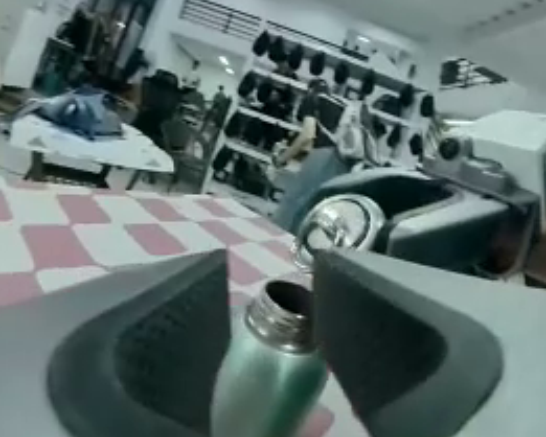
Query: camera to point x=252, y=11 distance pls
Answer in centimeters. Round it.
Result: 397 cm
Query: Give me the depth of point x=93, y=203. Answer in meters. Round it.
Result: 0.44 m
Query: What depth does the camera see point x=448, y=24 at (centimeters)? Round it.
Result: 307 cm
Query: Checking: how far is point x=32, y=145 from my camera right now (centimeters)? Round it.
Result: 100 cm
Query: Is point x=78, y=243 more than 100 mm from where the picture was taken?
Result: yes
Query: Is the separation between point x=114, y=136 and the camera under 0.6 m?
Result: no
